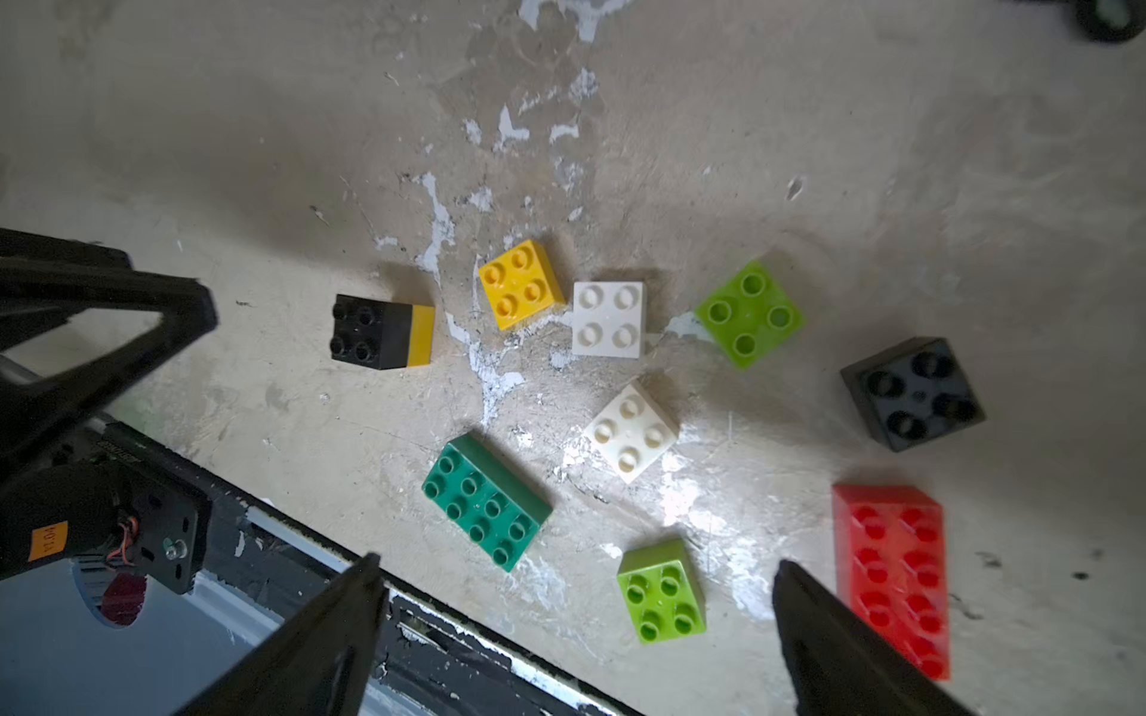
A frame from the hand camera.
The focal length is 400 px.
- From the camera's view, to catch the yellow square brick @ [519, 281] before it topples sideways into the lime green square brick @ [749, 317], put the support on its right or left side?
= right
- After turning the image 90 degrees counterclockwise, is the lime green square brick @ [749, 317] below or above the yellow square brick @ [519, 281]?
= above
